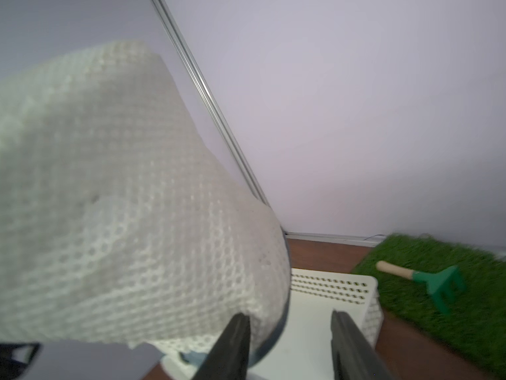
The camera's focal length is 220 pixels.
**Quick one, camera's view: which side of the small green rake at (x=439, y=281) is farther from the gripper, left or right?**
Right

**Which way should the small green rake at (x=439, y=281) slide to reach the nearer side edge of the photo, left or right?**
Right

